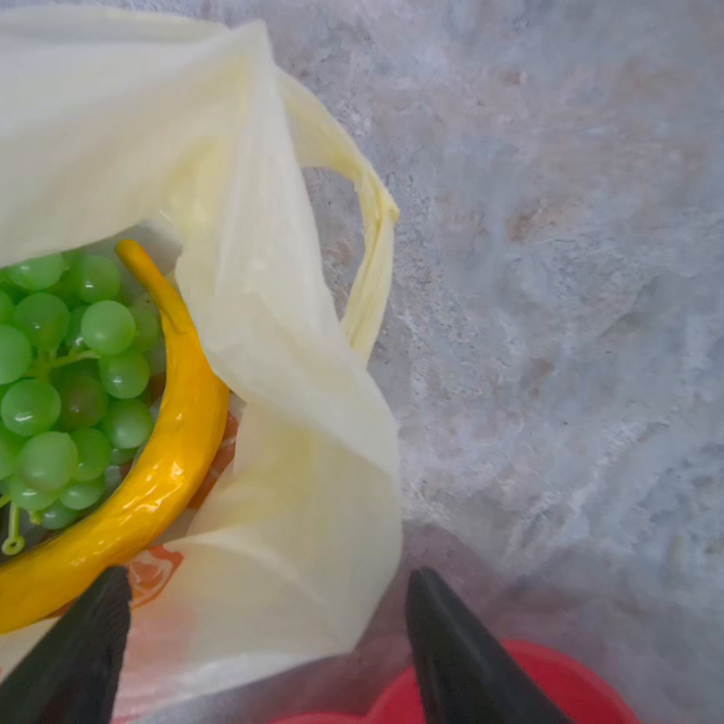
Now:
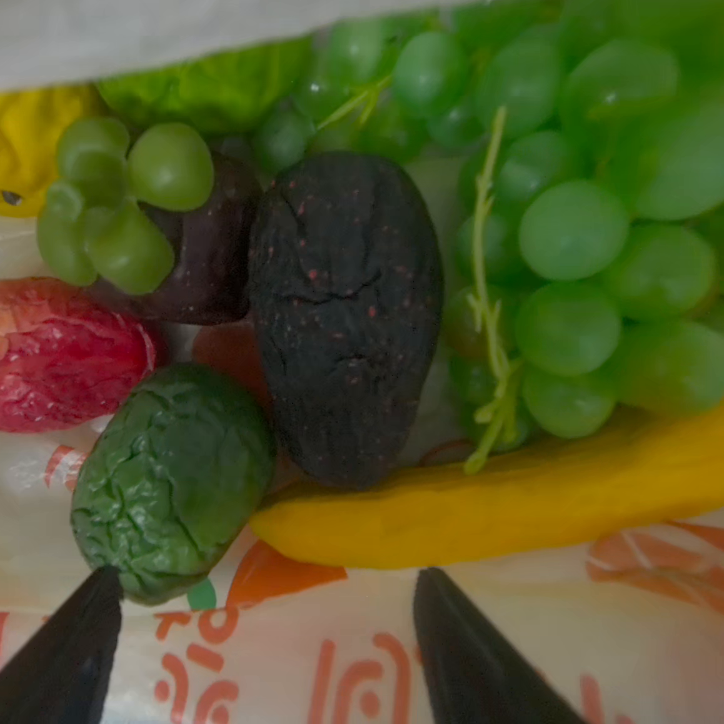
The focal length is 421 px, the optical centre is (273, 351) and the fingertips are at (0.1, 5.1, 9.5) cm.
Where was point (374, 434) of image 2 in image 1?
out of view
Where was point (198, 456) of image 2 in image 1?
out of view
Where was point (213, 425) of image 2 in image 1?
out of view
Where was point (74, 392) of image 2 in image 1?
out of view
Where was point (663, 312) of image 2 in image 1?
[34, 429]
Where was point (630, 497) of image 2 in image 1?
[101, 542]
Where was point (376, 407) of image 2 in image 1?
out of view
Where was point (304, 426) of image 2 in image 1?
out of view
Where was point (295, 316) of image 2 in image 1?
out of view
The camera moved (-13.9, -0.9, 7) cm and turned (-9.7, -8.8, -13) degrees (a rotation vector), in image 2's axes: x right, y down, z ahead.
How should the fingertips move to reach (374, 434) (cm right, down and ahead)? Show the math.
Same point in image 1: out of view, so can't triangulate
Estimated depth ~ 11.0 cm
Right of the camera ~ 2.7 cm
Down from the camera ~ 2.0 cm
Offset = (right, down, depth) - fingertips = (2.7, 2.0, 11.0) - (0.1, 5.1, 9.5) = (2.6, -3.1, 1.5) cm
Between the fingers? no
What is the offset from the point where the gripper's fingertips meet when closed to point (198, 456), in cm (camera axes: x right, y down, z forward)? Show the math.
Same point in image 1: out of view, so can't triangulate
Estimated depth ~ 11.2 cm
Right of the camera ~ -2.0 cm
Down from the camera ~ 2.6 cm
Offset = (right, down, depth) - fingertips = (-2.0, 2.6, 11.2) - (0.1, 5.1, 9.5) = (-2.1, -2.5, 1.7) cm
Between the fingers? no
